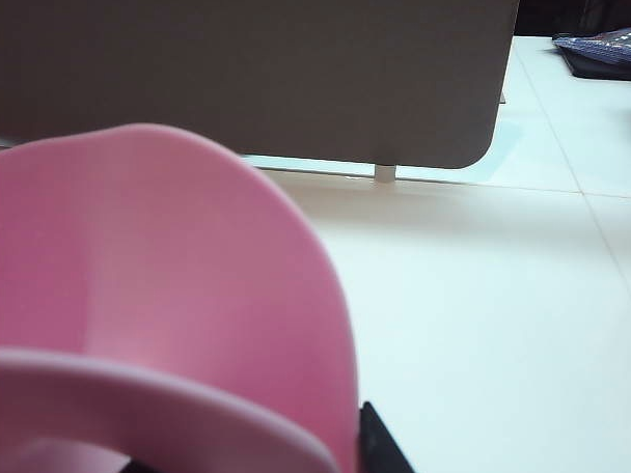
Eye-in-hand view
**Question:** I need to know which of the spot at (364, 355) and the spot at (449, 428) is farther from the camera.
**Answer:** The spot at (364, 355).

**Question:** From this vantage point, how far off is the spot at (479, 365)?
**Answer:** ~30.9 centimeters.

**Question:** Along the viewing direction, how far away is the spot at (521, 161)?
**Answer:** ~54.9 centimeters.

**Question:** Estimate the distance between the camera and the spot at (401, 322).
**Answer:** ~34.3 centimeters.

**Question:** Distance, the spot at (401, 322) to the spot at (479, 365)?
**Answer:** ~6.1 centimeters.

**Question:** How far is the spot at (408, 107) from where the picture was taken?
**Answer:** ~47.6 centimeters.

**Question:** From the camera, how far is the spot at (500, 370)?
**Answer:** ~30.5 centimeters.

